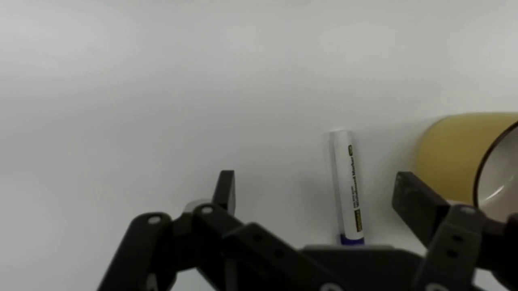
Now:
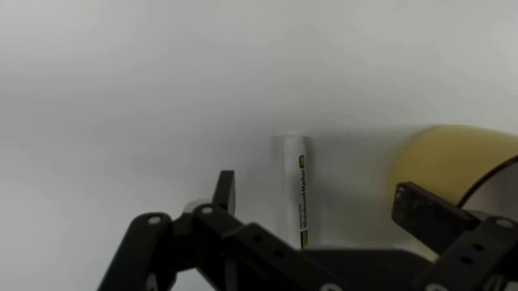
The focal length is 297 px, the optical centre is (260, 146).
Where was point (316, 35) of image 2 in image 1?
[350, 50]
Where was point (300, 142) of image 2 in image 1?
[346, 136]
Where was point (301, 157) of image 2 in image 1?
[349, 146]
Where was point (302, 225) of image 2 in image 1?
[356, 205]
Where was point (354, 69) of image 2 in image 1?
[383, 73]
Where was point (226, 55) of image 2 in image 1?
[281, 72]
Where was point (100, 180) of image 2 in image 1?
[180, 185]
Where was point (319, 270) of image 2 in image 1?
on the gripper
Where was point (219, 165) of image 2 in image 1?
[280, 162]
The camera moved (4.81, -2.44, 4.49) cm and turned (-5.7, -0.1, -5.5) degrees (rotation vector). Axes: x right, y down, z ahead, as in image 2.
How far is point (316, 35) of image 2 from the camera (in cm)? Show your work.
Match in image 1: (350, 50)
Lens distortion: small
Corrected for the turn = (350, 50) rotated by (5.7, 0.1, 5.5) degrees = (364, 26)
Parallax in x = 364 − 316 = 48 px
Pixels from centre = 364 − 260 = 104 px
Depth = (focal length × move right − pixels from centre × move ahead) / parallax = (297 × 4.81 − 104 × 4.49) / 48 = (1428.57 − 466.96) / 48 = 961.61 / 48 = 20.0 cm
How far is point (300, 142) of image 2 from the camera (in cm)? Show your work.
Match in image 1: (346, 136)
Lens distortion: small
Corrected for the turn = (346, 136) rotated by (5.7, 0.1, 5.5) degrees = (349, 115)
Parallax in x = 349 − 300 = 49 px
Pixels from centre = 349 − 260 = 89 px
Depth = (focal length × move right − pixels from centre × move ahead) / parallax = (297 × 4.81 − 89 × 4.49) / 49 = (1428.57 − 399.61) / 49 = 1028.96 / 49 = 21.0 cm
